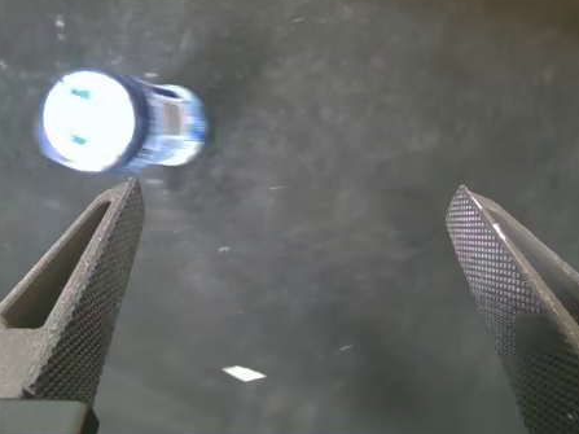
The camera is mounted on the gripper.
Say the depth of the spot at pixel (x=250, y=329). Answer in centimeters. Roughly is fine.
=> Approximately 27 cm
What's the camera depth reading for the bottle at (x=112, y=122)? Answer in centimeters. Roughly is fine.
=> Approximately 18 cm
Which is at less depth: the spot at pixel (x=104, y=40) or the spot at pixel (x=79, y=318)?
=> The spot at pixel (x=79, y=318)
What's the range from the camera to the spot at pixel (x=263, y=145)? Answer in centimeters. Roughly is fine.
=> Approximately 25 cm
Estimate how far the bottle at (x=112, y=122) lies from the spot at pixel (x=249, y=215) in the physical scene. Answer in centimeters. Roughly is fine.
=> Approximately 10 cm
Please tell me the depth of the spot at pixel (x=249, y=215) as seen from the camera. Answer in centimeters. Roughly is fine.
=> Approximately 26 cm
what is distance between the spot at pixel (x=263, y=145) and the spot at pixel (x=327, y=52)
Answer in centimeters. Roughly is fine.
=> Approximately 6 cm
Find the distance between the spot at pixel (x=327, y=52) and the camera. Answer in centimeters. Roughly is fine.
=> Approximately 23 cm
